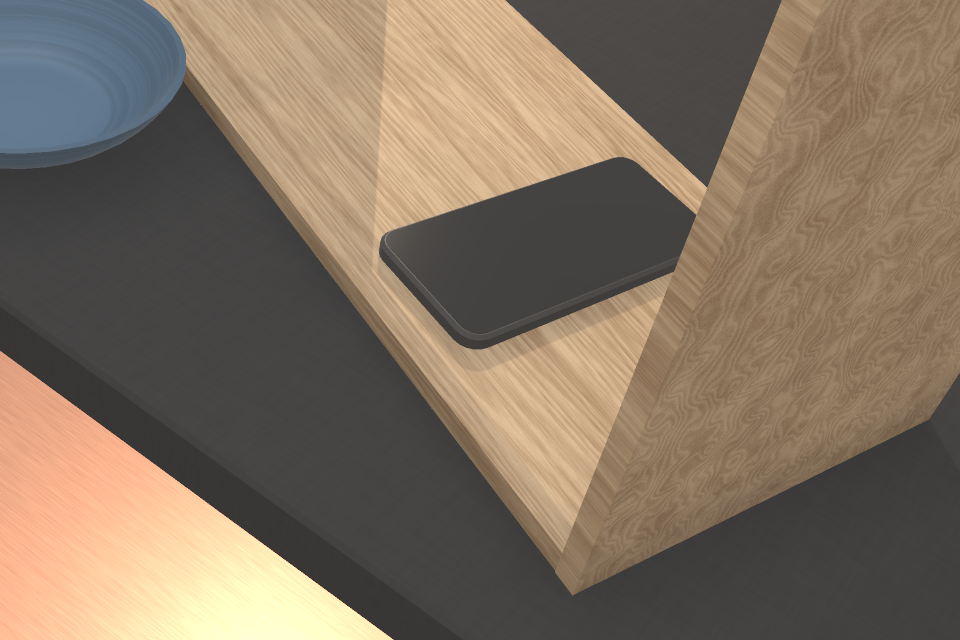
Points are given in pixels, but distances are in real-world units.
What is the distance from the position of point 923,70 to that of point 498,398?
0.205 m

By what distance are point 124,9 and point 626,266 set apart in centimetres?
25.8

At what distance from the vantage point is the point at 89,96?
554mm

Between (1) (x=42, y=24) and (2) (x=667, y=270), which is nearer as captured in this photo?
(2) (x=667, y=270)

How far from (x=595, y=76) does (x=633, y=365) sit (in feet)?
0.727

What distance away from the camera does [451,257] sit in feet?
1.638

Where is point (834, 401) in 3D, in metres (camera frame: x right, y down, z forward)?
(0.123, 0.028, 0.432)

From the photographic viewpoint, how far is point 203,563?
1456 millimetres

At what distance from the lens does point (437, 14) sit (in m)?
0.648

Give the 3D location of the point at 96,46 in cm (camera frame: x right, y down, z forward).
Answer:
(-17.6, -12.5, 56.9)

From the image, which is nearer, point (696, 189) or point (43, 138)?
point (43, 138)

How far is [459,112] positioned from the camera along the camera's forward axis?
588 millimetres

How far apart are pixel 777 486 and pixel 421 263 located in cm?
16.1

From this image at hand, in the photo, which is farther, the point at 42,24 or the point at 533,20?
the point at 533,20

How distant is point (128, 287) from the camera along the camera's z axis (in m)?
0.480

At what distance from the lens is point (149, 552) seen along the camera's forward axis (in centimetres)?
145.3

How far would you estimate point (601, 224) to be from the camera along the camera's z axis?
0.533 meters
